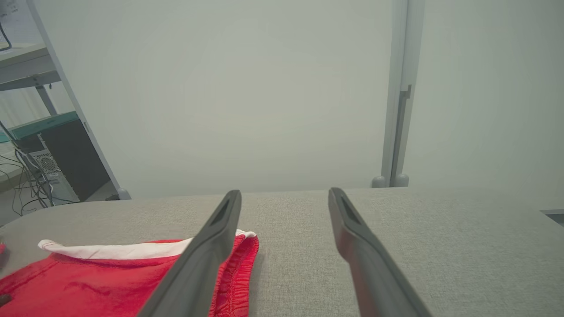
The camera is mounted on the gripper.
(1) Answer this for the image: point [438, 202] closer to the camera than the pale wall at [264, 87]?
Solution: Yes
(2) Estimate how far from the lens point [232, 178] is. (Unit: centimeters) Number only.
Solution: 71.4
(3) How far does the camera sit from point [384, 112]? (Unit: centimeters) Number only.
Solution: 59.0
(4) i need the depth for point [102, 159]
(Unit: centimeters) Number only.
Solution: 71.3
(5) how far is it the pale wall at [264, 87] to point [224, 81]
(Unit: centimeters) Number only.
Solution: 11.1
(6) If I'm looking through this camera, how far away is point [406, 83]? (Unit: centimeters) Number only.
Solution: 56.0
